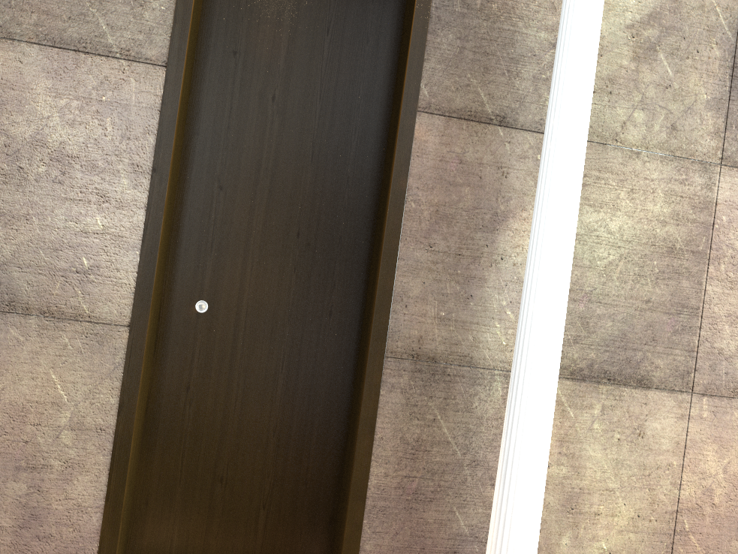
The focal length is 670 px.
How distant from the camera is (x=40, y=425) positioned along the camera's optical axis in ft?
8.14

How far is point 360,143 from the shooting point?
290 cm

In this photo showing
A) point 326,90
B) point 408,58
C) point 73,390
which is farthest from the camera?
point 326,90

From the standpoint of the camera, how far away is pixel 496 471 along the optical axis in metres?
2.77

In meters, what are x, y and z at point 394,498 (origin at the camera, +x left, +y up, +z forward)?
(-0.10, -0.89, 2.70)

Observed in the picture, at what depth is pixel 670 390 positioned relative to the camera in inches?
114

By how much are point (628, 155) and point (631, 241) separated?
365 millimetres

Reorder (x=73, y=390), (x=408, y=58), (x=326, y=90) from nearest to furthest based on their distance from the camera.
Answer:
(x=73, y=390)
(x=408, y=58)
(x=326, y=90)

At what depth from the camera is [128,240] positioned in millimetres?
2522

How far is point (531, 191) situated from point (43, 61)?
197 centimetres

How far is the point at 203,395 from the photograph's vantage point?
2.80 m

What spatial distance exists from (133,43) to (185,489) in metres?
1.81

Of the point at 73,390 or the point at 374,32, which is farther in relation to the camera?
the point at 374,32

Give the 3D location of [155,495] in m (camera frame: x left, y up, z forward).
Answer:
(0.89, -0.91, 2.78)

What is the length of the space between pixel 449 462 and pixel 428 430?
0.52 ft

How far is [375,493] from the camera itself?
106 inches

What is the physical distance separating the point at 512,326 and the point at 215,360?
1252 millimetres

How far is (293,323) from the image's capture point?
2862mm

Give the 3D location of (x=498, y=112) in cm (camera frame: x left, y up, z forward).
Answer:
(-53, 68, 275)

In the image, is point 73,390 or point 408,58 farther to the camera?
point 408,58

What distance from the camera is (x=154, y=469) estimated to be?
2.78 m

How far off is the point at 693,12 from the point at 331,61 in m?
1.58
